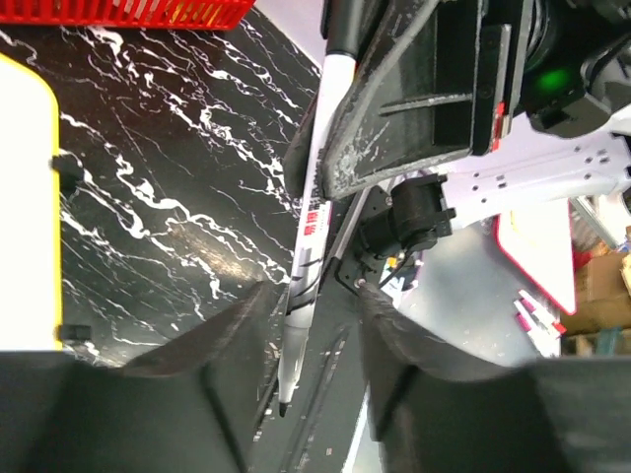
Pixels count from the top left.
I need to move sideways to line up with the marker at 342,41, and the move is 1.0 centimetres right.
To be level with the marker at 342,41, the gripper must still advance 4.9 centimetres.
